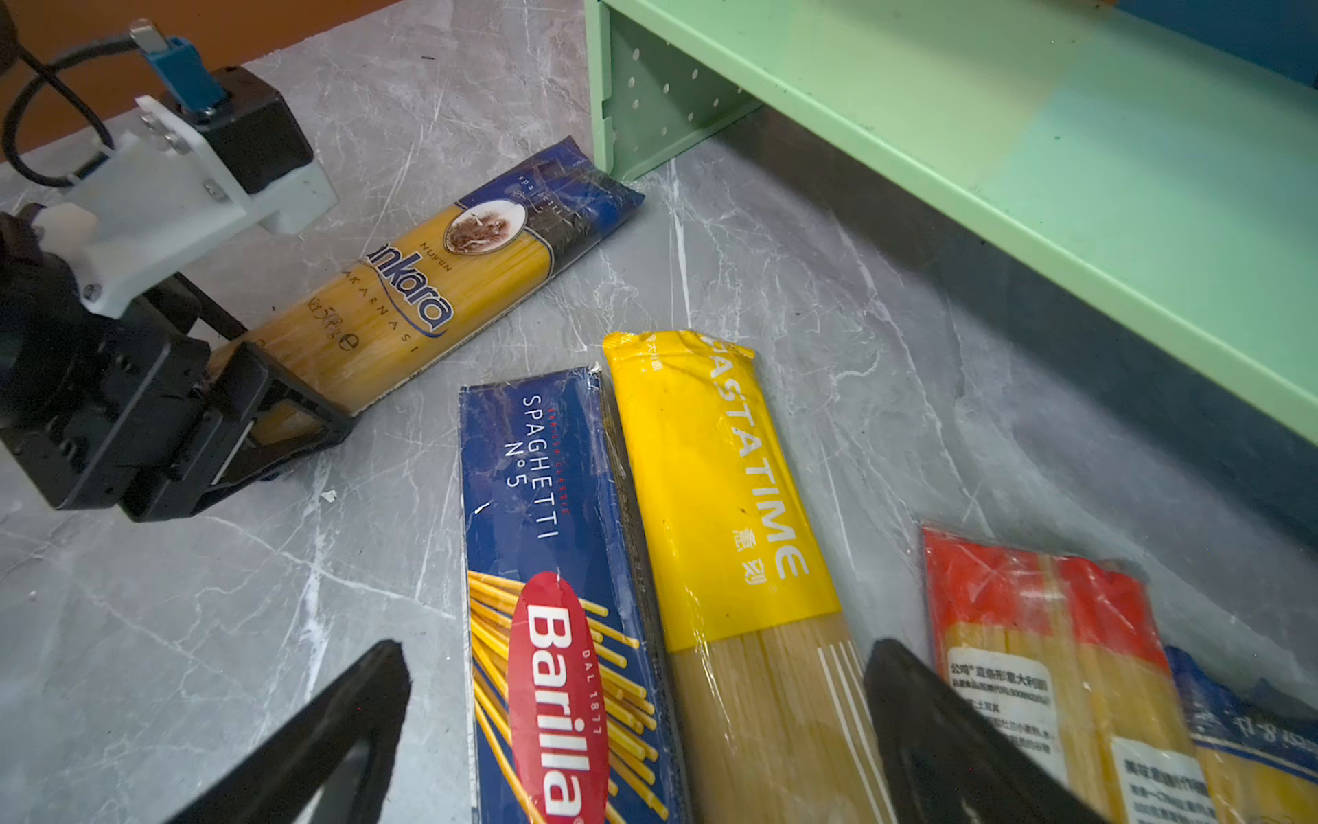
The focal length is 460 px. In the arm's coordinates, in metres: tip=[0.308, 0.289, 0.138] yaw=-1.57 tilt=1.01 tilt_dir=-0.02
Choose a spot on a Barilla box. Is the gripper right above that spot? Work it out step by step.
Barilla box: at (579, 753)
Spot straight below the gripper: (631, 676)
Gap right in the image ~ -0.018 m
Gap up in the image ~ -0.021 m
Image right, in the arm's axes = (cos(yaw), sin(yaw)) = (cos(-1.57), sin(-1.57)) = (0.001, -1.000)
Image up, in the arm's axes = (-sin(yaw), cos(yaw)) = (1.000, 0.001)
Move = gap right * image right + gap up * image up = -0.018 * (0.001, -1.000) + (-0.021) * (1.000, 0.001) = (-0.021, 0.018) m
New position = tip + move = (0.308, 0.289) + (-0.021, 0.018) = (0.287, 0.307) m
Length of the move = sqrt((-0.021)**2 + 0.018**2) = 0.028 m
Lined up (within 0.02 m)? 0.028 >= 0.02, so no
